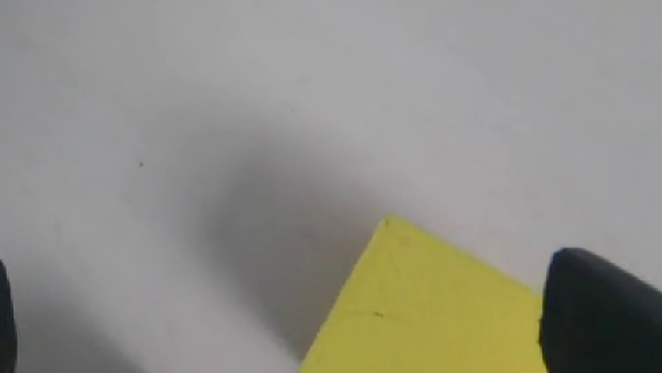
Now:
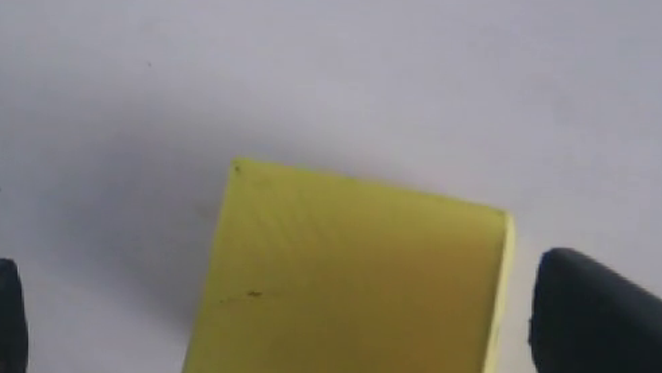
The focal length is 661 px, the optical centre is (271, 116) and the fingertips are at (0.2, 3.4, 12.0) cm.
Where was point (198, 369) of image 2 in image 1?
[322, 354]
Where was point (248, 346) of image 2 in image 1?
[365, 349]
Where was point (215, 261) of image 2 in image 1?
[352, 284]
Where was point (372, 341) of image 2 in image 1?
[459, 370]
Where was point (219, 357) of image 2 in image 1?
[341, 351]
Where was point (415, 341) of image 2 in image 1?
out of view
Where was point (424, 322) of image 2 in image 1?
[499, 367]
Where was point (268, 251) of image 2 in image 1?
[397, 288]
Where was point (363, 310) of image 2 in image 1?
[458, 348]
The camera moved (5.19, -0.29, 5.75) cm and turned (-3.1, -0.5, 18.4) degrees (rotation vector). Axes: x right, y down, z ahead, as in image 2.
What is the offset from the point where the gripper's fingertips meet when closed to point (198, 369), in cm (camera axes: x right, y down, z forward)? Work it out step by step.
Same point in image 1: (322, 354)
Lens distortion: small
Corrected for the turn = (322, 354) rotated by (3.1, 0.5, -18.4) degrees = (393, 287)
Disparity in x = 393 - 198 = 195 px
Pixels from centre = 393 - 271 = 122 px
Depth = (focal length · move right - pixels from centre · move ahead) / disparity = (661 · 5.19 - 122 · 5.75) / 195 = (3430.59 - 701.5) / 195 = 2729.09 / 195 = 14.0 cm
Right of the camera = (x - centre x) · depth / focal length = (198 - 271) · 14.0 / 661 = -1.5 cm
Down from the camera = (y - centre y) · depth / focal length = (369 - 116) · 14.0 / 661 = 5.4 cm
Offset = (right, down, depth) - fingertips = (-1.5, 5.4, 14.0) - (0.2, 3.4, 12.0) = (-1.7, 2.0, 2.0) cm
Between the fingers? no
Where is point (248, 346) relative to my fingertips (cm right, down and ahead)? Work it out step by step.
Same point in image 1: (365, 349)
Lens distortion: small
Corrected for the turn = (365, 349) rotated by (3.1, 0.5, -18.4) degrees = (431, 269)
Disparity in x = 431 - 248 = 183 px
Pixels from centre = 431 - 271 = 160 px
Depth = (focal length · move right - pixels from centre · move ahead) / disparity = (661 · 5.19 - 160 · 5.75) / 183 = (3430.59 - 920) / 183 = 2510.59 / 183 = 13.7 cm
Right of the camera = (x - centre x) · depth / focal length = (248 - 271) · 13.7 / 661 = -0.5 cm
Down from the camera = (y - centre y) · depth / focal length = (346 - 116) · 13.7 / 661 = 4.8 cm
Offset = (right, down, depth) - fingertips = (-0.5, 4.8, 13.7) - (0.2, 3.4, 12.0) = (-0.7, 1.4, 1.7) cm
Between the fingers? no
